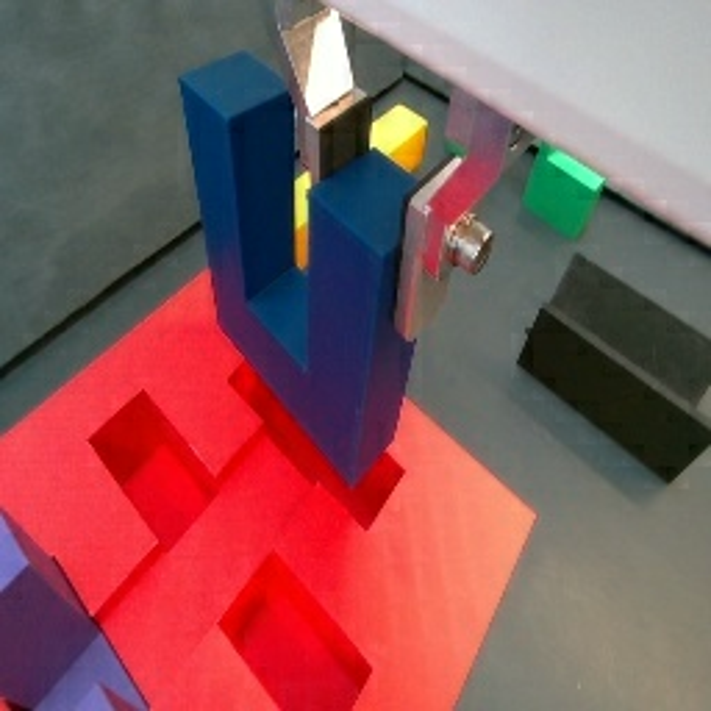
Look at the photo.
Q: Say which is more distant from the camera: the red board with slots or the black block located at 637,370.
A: black block
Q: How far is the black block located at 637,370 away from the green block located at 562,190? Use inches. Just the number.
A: 7.2
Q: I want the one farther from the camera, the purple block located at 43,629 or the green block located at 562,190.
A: green block
